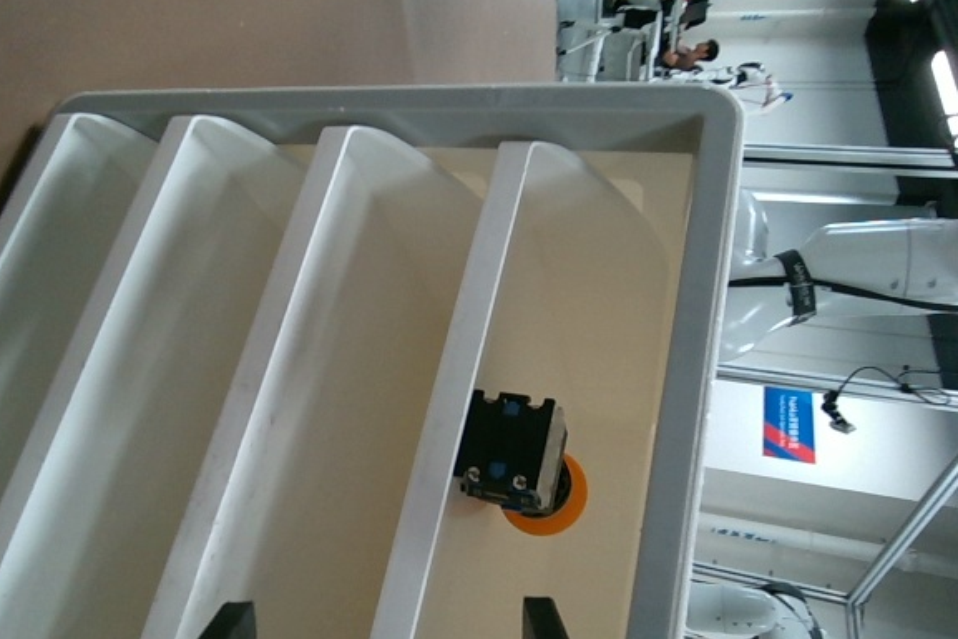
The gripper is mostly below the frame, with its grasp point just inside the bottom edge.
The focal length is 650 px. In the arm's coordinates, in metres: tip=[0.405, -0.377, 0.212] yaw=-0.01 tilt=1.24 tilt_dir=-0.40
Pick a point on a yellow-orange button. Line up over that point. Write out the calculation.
Yellow-orange button: at (570, 507)
Going straight down, the gripper lands at: (190, 570)
Error right in the picture ≈ 0.088 m
Error up in the picture ≈ -0.017 m (measured in the arm's xy plane; from this camera angle, the point appears above the landing spot)
Picture right, in the arm's axes = (cos(yaw), sin(yaw)) = (cos(-0.01), sin(-0.01)) = (1.000, -0.010)
Picture up, in the arm's axes = (-sin(yaw), cos(yaw)) = (0.010, 1.000)
Move = error right × picture right + error up × picture up = 0.088 × (1.000, -0.010) + (-0.017) × (0.010, 1.000) = (0.088, -0.018) m
Target = tip + move = (0.405, -0.377) + (0.088, -0.018) = (0.493, -0.395) m
Length of the move = √(0.088² + (-0.018)²) = 0.090 m
Lined up already (within 0.02 m)? 0.090 ≥ 0.02, so no
